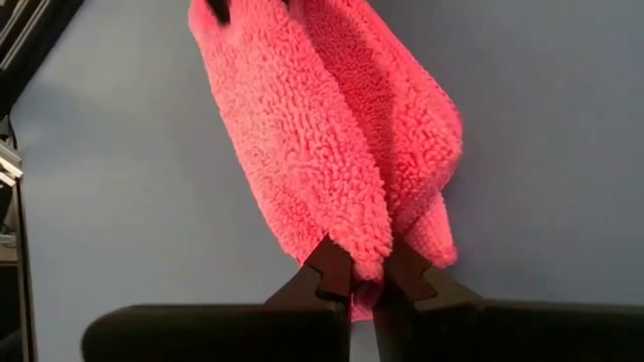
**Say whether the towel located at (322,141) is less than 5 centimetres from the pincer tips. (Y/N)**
Y

